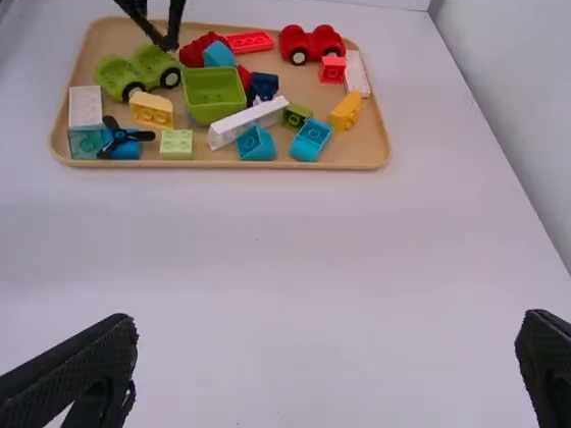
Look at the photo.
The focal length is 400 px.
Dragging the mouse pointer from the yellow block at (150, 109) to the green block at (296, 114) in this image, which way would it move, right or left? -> Right
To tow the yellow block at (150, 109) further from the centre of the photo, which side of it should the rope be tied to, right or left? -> Left
